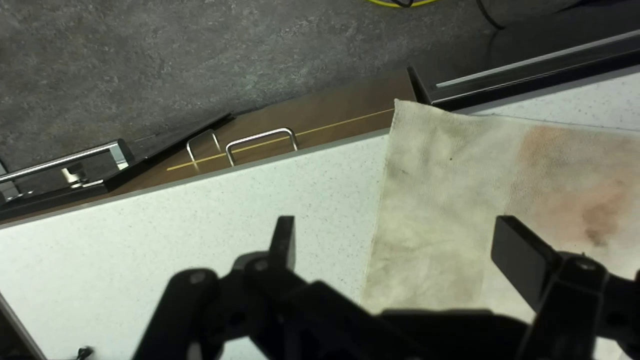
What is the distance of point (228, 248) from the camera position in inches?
18.21

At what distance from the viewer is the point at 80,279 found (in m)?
0.525

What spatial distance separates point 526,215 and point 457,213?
67mm

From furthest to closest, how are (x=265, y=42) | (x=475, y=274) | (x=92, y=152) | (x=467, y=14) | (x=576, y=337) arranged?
1. (x=265, y=42)
2. (x=467, y=14)
3. (x=92, y=152)
4. (x=475, y=274)
5. (x=576, y=337)

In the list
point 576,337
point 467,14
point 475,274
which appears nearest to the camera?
point 576,337

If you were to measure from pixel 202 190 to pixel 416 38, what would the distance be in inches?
34.75

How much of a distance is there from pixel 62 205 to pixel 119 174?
0.101 metres

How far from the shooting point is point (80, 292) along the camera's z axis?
0.535 m

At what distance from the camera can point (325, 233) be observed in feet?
1.406

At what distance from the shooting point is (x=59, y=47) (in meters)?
1.343

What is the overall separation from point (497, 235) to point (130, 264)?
0.486 meters

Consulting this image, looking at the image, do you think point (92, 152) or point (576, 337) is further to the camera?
point (92, 152)

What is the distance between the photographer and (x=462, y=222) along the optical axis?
392 millimetres

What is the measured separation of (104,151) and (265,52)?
649 millimetres

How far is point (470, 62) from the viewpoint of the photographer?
0.573 meters

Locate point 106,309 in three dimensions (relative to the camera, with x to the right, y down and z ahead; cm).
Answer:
(-31.6, 19.0, 54.0)

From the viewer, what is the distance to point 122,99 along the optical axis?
4.544 ft

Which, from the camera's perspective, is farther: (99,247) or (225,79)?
(225,79)

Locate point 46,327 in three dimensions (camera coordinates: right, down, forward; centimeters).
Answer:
(-43.1, 23.0, 57.6)

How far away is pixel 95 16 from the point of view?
126.9 centimetres

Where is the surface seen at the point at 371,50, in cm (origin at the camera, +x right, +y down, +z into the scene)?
(15.4, -39.8, 112.3)

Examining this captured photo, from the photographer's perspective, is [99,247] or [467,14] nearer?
[99,247]

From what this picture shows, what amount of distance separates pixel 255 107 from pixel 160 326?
126.2cm
